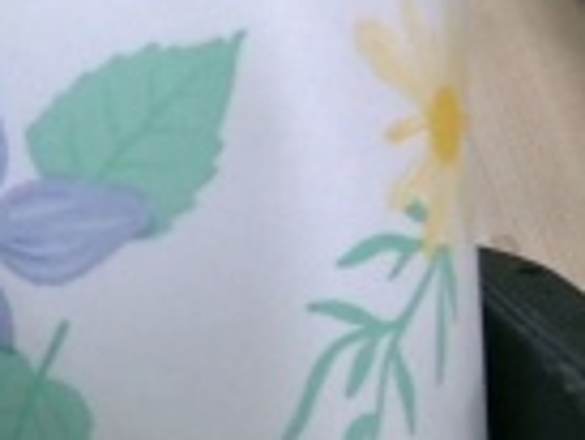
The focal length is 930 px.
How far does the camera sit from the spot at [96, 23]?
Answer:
about 0.054 meters
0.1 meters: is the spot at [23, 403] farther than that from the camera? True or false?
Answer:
false
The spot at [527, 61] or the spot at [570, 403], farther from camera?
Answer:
the spot at [527, 61]
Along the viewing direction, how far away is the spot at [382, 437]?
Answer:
about 0.061 meters
